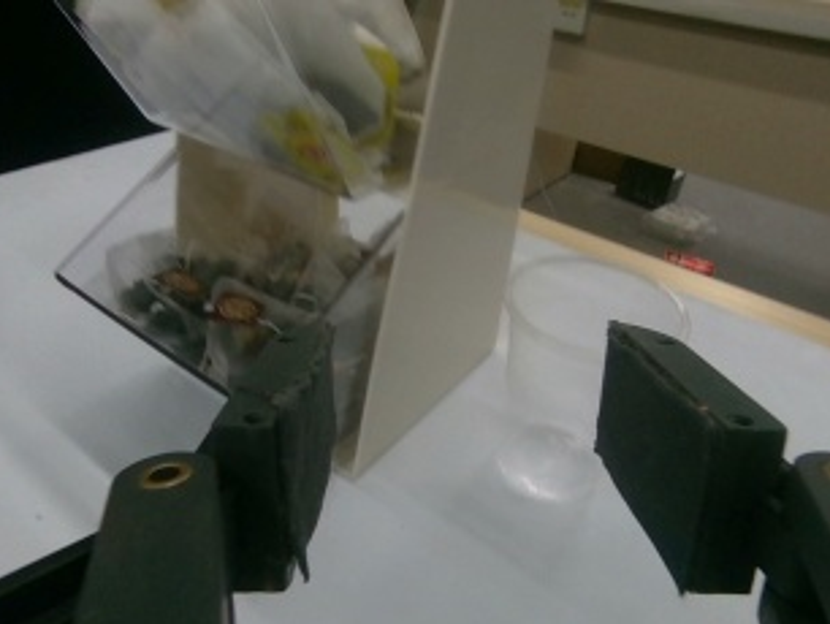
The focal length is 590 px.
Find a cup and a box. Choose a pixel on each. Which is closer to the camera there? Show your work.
Cup: at (565, 356), depth: about 20.6 cm
Box: at (288, 204), depth: about 27.0 cm
Compare the depths: 20.6 < 27.0
Closer to the camera: cup
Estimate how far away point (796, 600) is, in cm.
6.6
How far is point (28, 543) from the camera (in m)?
0.23
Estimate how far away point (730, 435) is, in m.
0.07
